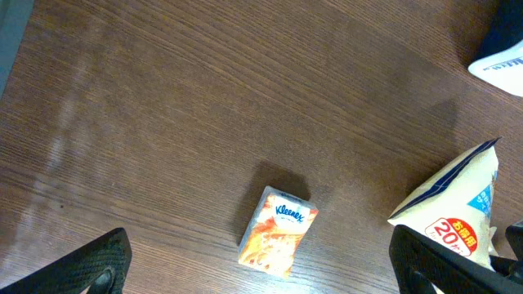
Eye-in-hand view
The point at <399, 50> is 0 mm above the table.
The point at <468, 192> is 54 mm above the table.
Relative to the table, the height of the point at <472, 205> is 56 mm.
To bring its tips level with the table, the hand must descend 165 mm.
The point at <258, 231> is 29 mm above the table.
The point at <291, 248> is 33 mm above the table.
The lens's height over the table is 254 mm.
